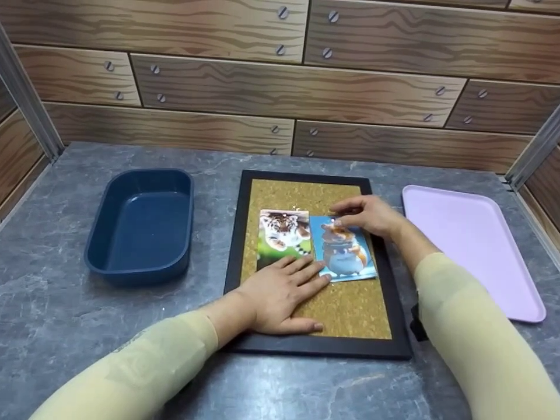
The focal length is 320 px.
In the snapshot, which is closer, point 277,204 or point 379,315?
point 379,315

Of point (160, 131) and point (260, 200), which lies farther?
point (160, 131)

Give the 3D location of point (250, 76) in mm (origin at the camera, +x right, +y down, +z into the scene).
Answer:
(-63, -284, 669)

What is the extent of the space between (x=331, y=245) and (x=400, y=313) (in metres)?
0.169

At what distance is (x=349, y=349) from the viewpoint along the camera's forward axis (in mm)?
501

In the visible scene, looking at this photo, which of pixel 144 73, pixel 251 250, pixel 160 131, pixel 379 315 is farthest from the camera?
pixel 160 131

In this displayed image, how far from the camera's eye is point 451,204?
714 mm

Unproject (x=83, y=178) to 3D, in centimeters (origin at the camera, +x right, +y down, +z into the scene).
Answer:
(-44.5, -7.2, 71.4)

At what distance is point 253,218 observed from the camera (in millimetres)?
648

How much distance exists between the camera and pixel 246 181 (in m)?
0.713

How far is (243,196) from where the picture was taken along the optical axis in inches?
26.99

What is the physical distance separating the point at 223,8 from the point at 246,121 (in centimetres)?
23.9

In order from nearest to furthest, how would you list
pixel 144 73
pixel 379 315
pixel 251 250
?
pixel 379 315, pixel 251 250, pixel 144 73

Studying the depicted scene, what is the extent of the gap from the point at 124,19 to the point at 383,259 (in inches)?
26.29

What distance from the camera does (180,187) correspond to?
2.285 ft

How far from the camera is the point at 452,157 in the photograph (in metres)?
0.830

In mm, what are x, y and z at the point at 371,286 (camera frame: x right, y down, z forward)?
(163, 136, 566)

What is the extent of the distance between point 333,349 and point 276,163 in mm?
452

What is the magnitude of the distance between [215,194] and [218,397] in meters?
0.399

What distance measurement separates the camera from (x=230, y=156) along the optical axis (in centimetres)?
80.0

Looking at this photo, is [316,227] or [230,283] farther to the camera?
[316,227]

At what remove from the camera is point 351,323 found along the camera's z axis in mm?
520

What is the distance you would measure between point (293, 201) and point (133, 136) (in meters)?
0.435
